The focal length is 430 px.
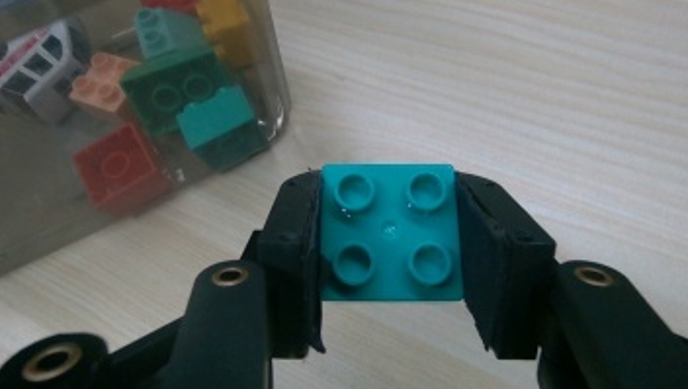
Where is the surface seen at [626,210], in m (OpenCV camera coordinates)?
(0.127, 0.007, 0.188)

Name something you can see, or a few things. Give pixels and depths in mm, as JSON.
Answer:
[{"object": "teal four-stud brick", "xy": [387, 233], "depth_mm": 91}, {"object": "small white toy car", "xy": [26, 59], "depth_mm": 111}]

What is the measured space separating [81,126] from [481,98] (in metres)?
0.181

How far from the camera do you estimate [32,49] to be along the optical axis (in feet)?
0.359

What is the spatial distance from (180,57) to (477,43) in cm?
16.5

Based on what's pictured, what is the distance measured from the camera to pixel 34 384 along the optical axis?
0.051 m

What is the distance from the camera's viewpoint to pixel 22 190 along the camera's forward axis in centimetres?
16.1

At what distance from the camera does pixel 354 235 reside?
3.59 inches

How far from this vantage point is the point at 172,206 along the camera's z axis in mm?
215

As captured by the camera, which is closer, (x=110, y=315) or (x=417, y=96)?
(x=110, y=315)

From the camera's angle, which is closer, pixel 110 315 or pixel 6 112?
pixel 6 112

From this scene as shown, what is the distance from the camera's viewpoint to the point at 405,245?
0.295 ft

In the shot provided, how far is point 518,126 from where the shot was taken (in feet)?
0.693

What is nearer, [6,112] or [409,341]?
[6,112]

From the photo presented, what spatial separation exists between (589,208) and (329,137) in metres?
0.128

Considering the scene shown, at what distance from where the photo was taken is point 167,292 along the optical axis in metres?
0.197

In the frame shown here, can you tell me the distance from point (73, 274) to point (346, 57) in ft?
0.589

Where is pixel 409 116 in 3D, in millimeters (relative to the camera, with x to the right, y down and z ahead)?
(34, -41, 221)
